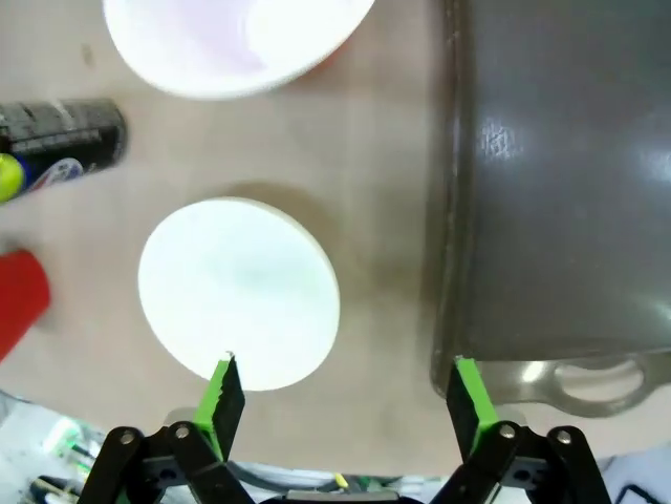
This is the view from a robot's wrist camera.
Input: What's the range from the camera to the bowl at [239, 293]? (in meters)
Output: 0.189 meters
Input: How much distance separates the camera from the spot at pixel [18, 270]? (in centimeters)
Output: 23.1 centimeters
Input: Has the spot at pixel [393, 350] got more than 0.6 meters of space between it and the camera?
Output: no
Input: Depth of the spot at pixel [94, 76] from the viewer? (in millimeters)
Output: 201 millimeters
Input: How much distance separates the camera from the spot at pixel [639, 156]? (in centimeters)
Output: 18.4 centimeters
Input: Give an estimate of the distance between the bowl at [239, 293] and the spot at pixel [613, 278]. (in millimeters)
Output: 240 millimeters
